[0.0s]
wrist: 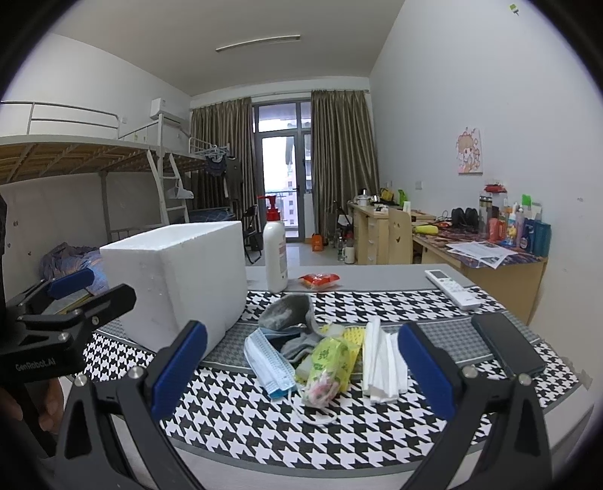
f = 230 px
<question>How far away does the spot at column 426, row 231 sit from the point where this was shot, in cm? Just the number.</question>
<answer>100.9</answer>
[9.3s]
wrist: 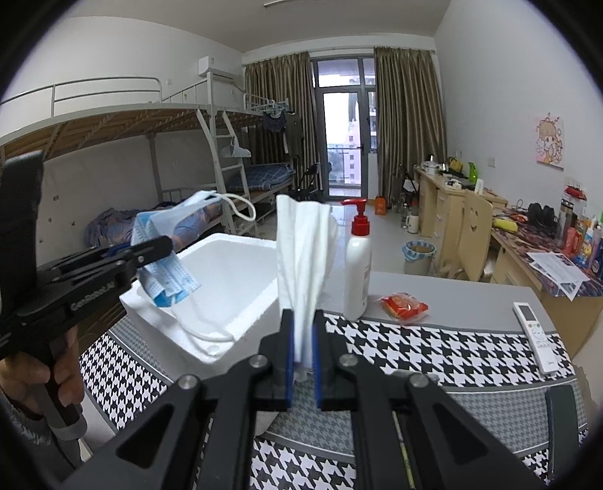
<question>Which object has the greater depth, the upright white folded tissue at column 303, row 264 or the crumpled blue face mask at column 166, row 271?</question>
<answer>crumpled blue face mask</answer>
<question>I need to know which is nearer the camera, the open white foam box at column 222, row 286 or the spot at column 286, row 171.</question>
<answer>open white foam box at column 222, row 286</answer>
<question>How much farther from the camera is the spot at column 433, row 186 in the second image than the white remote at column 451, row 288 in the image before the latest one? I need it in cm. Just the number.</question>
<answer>168.5</answer>
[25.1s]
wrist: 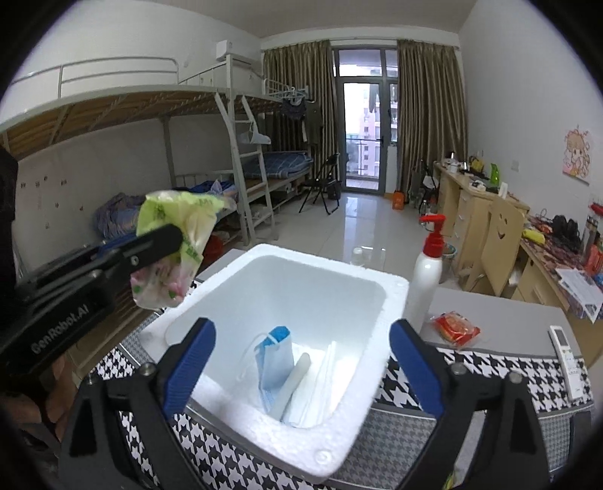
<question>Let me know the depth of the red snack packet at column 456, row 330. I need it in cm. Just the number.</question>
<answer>29.8</answer>
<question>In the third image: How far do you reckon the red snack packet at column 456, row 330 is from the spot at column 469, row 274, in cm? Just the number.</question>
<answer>138.8</answer>
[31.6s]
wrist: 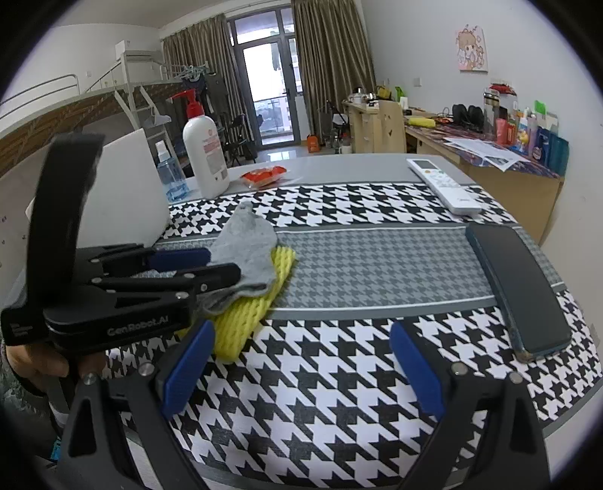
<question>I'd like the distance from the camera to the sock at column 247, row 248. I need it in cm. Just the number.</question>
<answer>21.6</answer>
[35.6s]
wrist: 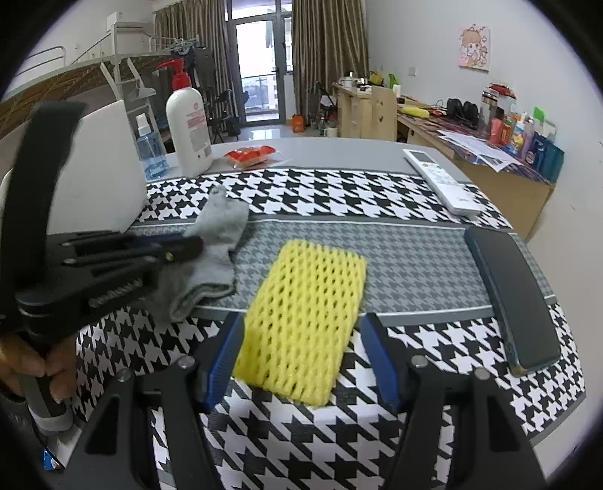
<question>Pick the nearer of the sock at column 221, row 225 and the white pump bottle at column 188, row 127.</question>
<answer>sock</answer>
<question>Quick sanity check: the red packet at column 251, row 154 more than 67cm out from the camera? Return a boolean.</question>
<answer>false</answer>
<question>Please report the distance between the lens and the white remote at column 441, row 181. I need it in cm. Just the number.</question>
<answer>25.4</answer>
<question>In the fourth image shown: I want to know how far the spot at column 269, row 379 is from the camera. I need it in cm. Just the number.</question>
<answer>13.3</answer>
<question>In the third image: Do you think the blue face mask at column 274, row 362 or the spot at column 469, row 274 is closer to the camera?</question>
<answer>blue face mask at column 274, row 362</answer>
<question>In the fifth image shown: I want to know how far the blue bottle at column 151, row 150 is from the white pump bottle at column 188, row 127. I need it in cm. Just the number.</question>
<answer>11.4</answer>
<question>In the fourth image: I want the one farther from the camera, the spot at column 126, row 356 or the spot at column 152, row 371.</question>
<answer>spot at column 126, row 356</answer>
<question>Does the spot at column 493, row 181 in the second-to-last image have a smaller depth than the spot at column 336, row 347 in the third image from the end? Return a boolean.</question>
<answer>false</answer>
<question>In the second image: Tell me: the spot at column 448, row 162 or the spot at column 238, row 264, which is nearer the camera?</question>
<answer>spot at column 238, row 264</answer>
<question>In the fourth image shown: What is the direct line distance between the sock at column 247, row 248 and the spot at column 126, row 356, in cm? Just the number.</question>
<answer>15.9</answer>
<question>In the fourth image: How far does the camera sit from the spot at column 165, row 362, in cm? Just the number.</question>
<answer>7.2</answer>
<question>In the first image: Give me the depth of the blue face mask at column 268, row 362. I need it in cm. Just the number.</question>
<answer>24.6</answer>
